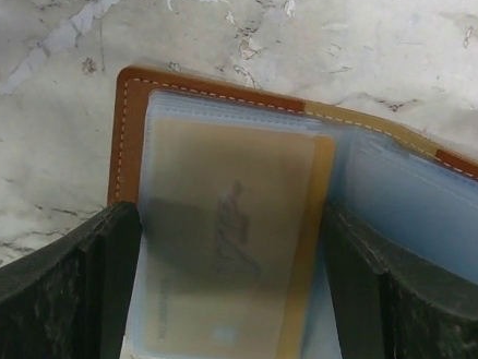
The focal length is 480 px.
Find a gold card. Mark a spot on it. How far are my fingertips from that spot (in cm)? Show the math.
Where the fingertips would meet: at (229, 213), depth ≈ 14.9 cm
Gold card: at (235, 186), depth ≈ 14.0 cm
Ahead = object depth - fingertip depth = 14.0 - 14.9 = -0.9 cm
Right of the fingertips ≈ 0.2 cm
Down from the fingertips ≈ -0.9 cm
Total distance = sqrt(ahead^2 + right^2 + down^2) = sqrt((-0.9)^2 + 0.2^2 + (-0.9)^2) = 1.3 cm
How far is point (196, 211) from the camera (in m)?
0.144
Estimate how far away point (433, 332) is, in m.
0.061
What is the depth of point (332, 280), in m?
0.132
